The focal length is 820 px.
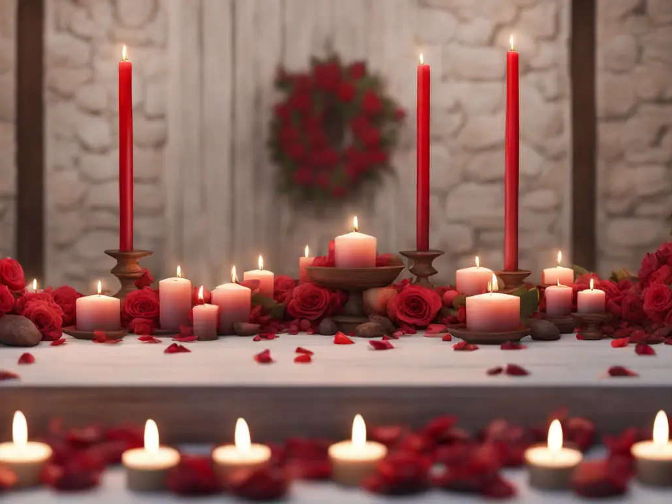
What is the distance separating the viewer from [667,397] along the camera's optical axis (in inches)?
43.6

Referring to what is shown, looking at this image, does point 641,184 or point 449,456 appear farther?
point 641,184

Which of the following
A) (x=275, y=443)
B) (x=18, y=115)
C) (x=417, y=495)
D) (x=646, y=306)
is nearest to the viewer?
(x=417, y=495)

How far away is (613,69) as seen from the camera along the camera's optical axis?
12.5 ft

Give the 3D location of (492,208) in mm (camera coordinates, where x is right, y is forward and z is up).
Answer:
(723, 3829, 202)

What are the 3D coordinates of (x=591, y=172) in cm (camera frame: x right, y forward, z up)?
(117, 382, 36)

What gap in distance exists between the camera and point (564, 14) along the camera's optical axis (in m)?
3.82

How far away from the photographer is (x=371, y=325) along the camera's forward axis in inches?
59.6

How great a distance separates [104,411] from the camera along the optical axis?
3.54 ft

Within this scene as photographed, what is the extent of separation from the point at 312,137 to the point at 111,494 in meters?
2.86

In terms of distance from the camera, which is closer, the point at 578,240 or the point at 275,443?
the point at 275,443

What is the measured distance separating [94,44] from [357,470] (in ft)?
10.7

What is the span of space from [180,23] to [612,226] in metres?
2.20

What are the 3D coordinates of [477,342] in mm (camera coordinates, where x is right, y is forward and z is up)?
(247, 1445, -159)

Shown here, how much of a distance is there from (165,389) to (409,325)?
0.62 metres

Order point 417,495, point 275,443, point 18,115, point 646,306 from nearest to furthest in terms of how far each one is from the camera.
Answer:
point 417,495 → point 275,443 → point 646,306 → point 18,115

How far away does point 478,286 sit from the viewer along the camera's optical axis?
1.65m

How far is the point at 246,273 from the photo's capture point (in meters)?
1.73

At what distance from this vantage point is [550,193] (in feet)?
12.6

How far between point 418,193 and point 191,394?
77cm

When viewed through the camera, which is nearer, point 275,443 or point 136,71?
point 275,443

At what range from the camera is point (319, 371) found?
3.85 feet

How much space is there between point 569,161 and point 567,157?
0.02 metres
